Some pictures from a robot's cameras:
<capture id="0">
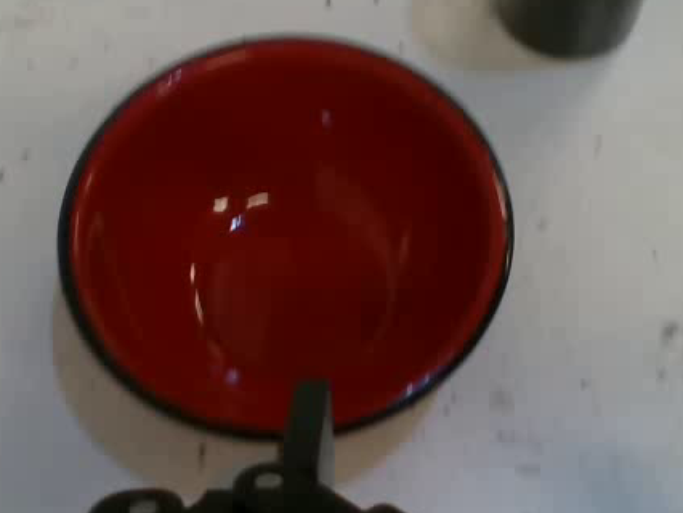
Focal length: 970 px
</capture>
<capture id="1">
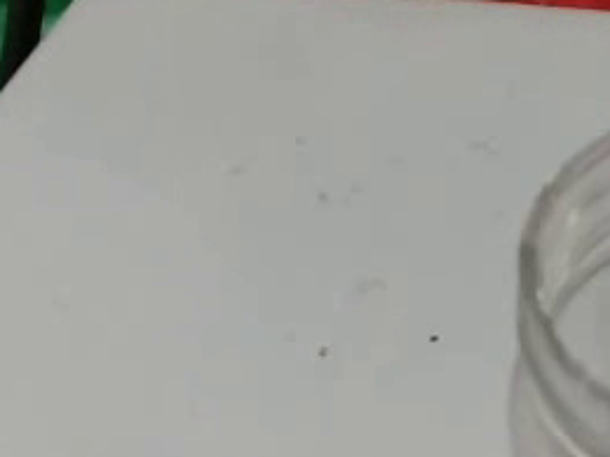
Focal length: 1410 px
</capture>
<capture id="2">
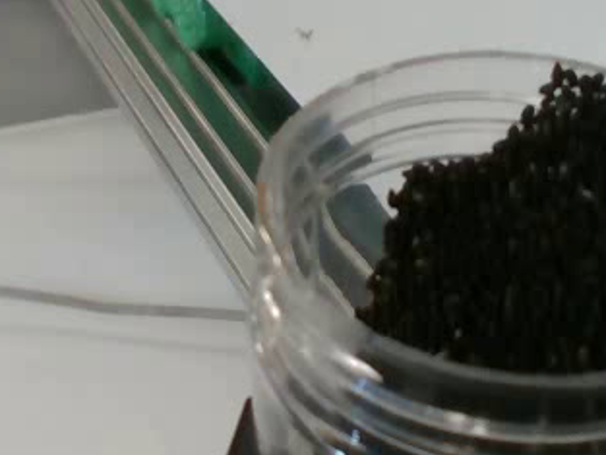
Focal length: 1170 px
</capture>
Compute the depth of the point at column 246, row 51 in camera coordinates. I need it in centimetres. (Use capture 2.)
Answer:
89.3 centimeters
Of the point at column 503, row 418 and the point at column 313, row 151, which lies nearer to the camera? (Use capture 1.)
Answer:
The point at column 503, row 418
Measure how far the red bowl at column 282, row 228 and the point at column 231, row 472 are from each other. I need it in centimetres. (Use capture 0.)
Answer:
10.1 centimeters
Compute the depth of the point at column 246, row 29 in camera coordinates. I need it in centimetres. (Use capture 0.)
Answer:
44.9 centimeters
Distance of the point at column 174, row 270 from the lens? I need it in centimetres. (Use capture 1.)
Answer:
49.8 centimeters
